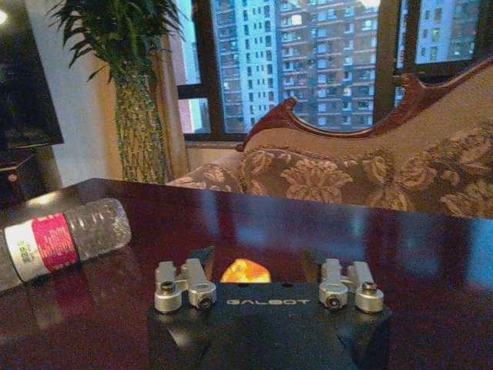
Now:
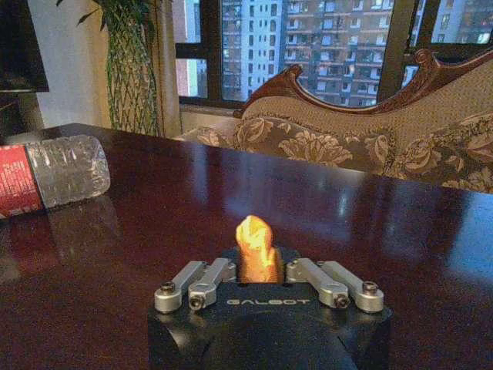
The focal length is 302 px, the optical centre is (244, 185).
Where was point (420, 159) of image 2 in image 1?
[417, 176]
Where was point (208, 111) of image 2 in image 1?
[212, 145]
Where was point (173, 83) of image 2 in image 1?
[178, 123]
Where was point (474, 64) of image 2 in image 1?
[456, 83]
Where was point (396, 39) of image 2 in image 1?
[384, 61]
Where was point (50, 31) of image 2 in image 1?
[63, 89]
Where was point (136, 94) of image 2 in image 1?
[144, 138]
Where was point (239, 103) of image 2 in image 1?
[242, 135]
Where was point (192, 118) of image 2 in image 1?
[198, 154]
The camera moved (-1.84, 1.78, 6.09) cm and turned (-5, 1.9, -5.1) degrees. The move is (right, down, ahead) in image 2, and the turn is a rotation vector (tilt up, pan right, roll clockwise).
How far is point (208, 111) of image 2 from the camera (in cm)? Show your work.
Match in image 1: (212, 145)
Lens distortion: small
With the camera's turn undone = (212, 145) rotated by (5, -1.9, 5.1) degrees = (206, 114)
Shift in y = 114 - 111 = 3 px, too small to triangulate
Depth ≈ 234.8 cm
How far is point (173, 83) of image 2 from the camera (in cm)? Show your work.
Match in image 1: (178, 123)
Lens distortion: small
With the camera's turn undone = (178, 123) rotated by (5, -1.9, 5.1) degrees = (173, 88)
Shift in y = 88 - 83 = 5 px, too small to triangulate
Depth ≈ 221.9 cm
